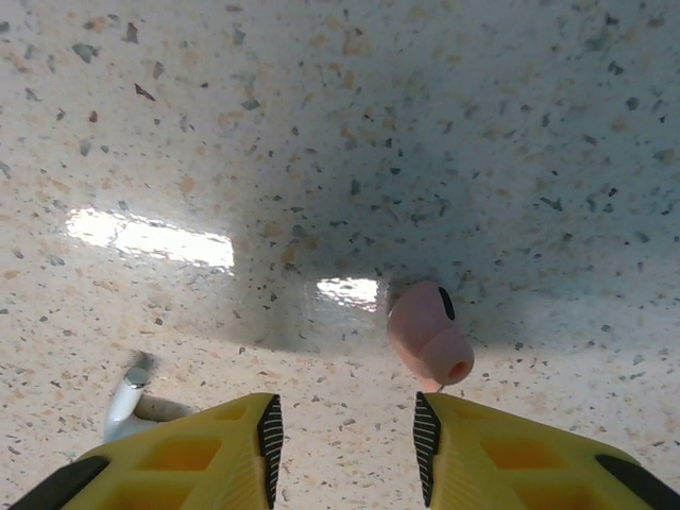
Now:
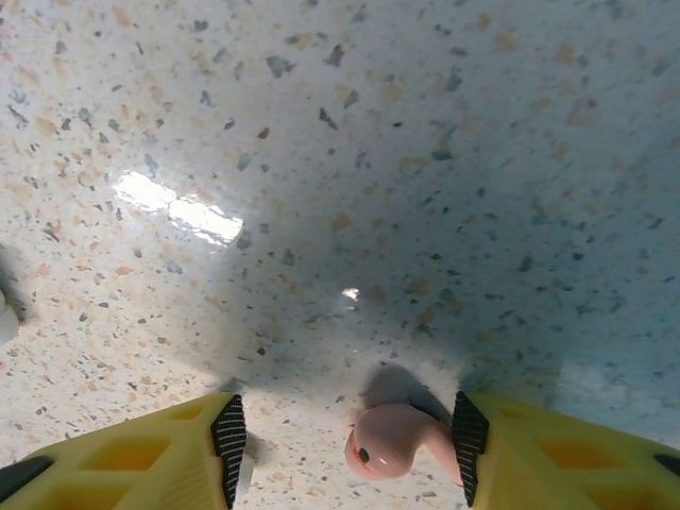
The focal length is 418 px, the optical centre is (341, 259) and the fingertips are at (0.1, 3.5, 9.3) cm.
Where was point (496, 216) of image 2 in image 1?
[315, 149]
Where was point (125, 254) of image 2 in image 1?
[8, 258]
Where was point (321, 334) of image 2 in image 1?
[204, 292]
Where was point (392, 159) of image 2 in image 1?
[211, 118]
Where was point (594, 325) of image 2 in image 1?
[430, 230]
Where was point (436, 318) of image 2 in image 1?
[296, 254]
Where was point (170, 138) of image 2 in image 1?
[12, 139]
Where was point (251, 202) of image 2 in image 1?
[104, 183]
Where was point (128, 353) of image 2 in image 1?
[41, 353]
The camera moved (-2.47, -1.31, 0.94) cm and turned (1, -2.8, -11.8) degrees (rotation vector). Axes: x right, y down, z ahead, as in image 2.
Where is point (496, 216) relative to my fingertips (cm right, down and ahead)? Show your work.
Same point in image 1: (315, 149)
Lens distortion: small
Without the rotation = (315, 149) rotated by (-1, 2.8, 11.8) degrees = (358, 156)
Disparity in x = 358 − 496 = -138 px
Pixels from centre = 358 − 341 = 17 px
Depth = (focal length × move right − pixels from centre × move ahead) ÷ disparity = (418 × (-2.47) − 17 × 0.94) ÷ (-138) = (-1032.46 − 15.98) ÷ (-138) = -1048.44 ÷ (-138) = 7.6 cm
Right of the camera = (x − centre x) × depth ÷ focal length = (496 − 341) × 7.6 ÷ 418 = 2.8 cm
Down from the camera = (y − centre y) × depth ÷ focal length = (216 − 259) × 7.6 ÷ 418 = -0.8 cm
From the fingertips = (right, down, depth) − fingertips = (2.8, -0.8, 7.6) − (0.1, 3.5, 9.3) = (2.7, -4.3, -1.7) cm
Between the fingers? no
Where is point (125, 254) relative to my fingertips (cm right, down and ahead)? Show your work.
Same point in image 1: (8, 258)
Lens distortion: small
Without the rotation = (8, 258) rotated by (-1, 2.8, 11.8) degrees = (47, 202)
Disparity in x = 47 − 125 = -78 px
Pixels from centre = 47 − 341 = -294 px
Depth = (focal length × move right − pixels from centre × move ahead) ÷ disparity = (418 × (-2.47) − (-294) × 0.94) ÷ (-78) = (-1032.46 − (-276.36)) ÷ (-78) = -756.1 ÷ (-78) = 9.7 cm
Right of the camera = (x − centre x) × depth ÷ focal length = (125 − 341) × 9.7 ÷ 418 = -5.0 cm
Down from the camera = (y − centre y) × depth ÷ focal length = (254 − 259) × 9.7 ÷ 418 = -0.1 cm
From the fingertips = (right, down, depth) − fingertips = (-5.0, -0.1, 9.7) − (0.1, 3.5, 9.3) = (-5.1, -3.6, 0.4) cm
Between the fingers? no
